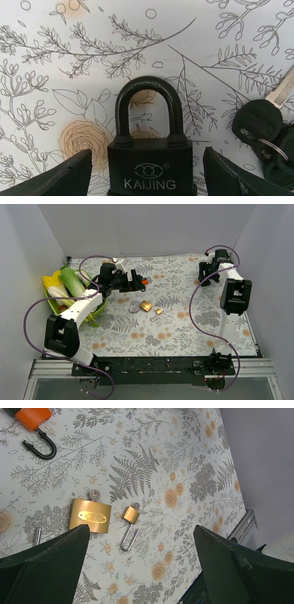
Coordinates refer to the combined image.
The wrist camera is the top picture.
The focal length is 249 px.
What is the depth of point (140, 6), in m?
0.148
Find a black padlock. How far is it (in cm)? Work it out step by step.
Position in the image: (150, 180)
Endpoints: (107, 149), (192, 149)
Apparent span = 192 - 107 = 85 px
Actual span ≈ 5.1 cm
Distance = focal length · actual span / apparent span = 249 · 5.1 / 85 = 14.9 cm
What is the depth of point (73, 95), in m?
0.167
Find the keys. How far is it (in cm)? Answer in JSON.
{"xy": [278, 141], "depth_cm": 14.9}
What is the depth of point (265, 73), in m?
0.151
